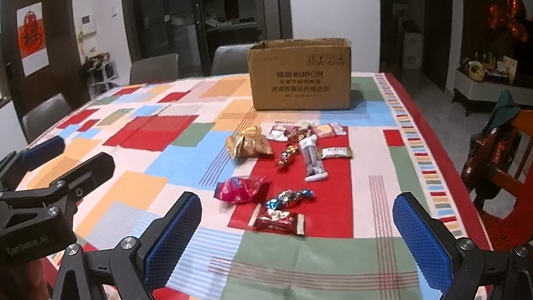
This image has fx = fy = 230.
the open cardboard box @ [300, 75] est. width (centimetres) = 23.0
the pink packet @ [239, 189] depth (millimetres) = 299
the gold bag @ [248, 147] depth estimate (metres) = 0.389
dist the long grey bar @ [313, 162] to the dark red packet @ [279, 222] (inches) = 4.8
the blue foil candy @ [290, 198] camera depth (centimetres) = 29.3
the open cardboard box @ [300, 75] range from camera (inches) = 20.2
